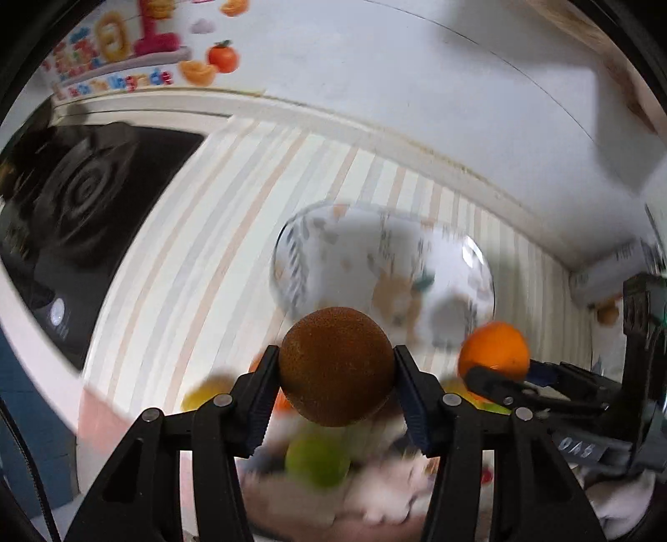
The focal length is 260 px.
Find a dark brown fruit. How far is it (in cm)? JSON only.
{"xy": [337, 356], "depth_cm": 9.8}
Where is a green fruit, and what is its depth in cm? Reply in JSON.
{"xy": [316, 460], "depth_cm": 19.0}
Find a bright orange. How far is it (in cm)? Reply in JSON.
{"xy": [496, 345], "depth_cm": 13.9}
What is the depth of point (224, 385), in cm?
23.2
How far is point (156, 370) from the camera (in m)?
0.224
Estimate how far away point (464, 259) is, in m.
0.316
